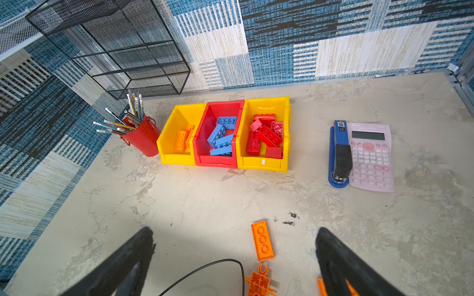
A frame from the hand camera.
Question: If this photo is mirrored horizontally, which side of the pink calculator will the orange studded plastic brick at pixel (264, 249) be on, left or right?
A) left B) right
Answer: B

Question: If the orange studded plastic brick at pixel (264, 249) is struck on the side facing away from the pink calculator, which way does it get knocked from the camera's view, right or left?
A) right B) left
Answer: A

